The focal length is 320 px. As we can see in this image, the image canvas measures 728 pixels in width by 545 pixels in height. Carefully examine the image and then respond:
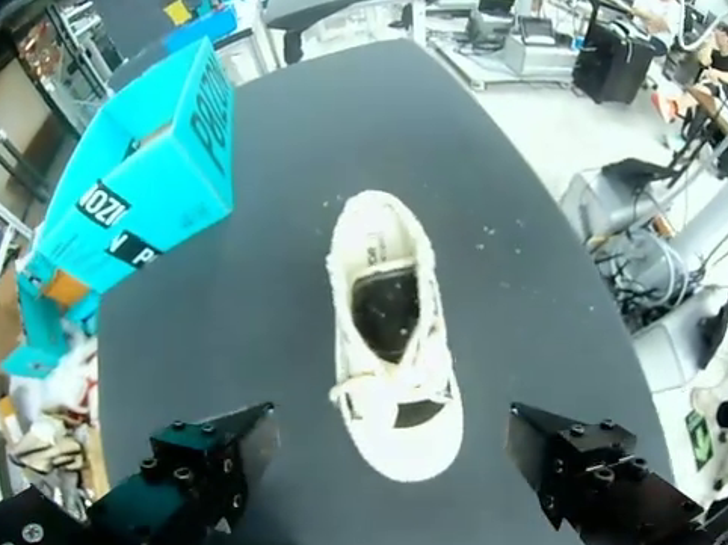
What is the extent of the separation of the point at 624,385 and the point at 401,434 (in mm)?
243

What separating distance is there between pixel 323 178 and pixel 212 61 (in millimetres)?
378

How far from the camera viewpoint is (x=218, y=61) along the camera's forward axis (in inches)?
19.43

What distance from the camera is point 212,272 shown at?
354 millimetres

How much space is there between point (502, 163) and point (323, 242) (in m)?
0.244

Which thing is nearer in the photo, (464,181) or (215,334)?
(215,334)

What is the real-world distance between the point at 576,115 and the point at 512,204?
5.652 feet

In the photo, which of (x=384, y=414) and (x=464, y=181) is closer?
(x=384, y=414)

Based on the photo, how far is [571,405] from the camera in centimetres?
23.6

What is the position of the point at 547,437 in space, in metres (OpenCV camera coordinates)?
(0.050, 0.045, 0.069)

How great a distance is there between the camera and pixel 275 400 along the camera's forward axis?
0.921ft

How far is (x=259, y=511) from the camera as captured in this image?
23.3cm

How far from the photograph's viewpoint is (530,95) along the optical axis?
1.490m

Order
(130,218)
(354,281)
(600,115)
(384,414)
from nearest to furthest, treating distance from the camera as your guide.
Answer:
(384,414) → (354,281) → (130,218) → (600,115)

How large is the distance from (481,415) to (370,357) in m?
0.129

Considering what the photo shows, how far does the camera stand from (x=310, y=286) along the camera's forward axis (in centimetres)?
32.7

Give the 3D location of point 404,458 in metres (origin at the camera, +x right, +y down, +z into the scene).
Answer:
(0.028, 0.137, 0.207)

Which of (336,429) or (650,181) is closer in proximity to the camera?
(336,429)

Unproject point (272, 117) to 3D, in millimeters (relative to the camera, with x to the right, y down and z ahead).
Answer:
(-154, -258, 470)

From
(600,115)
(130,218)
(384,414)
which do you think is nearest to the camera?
(384,414)

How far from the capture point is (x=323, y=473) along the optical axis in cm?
24.5

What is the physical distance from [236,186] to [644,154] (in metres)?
2.098

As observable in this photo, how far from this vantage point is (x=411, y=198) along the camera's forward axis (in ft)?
1.169
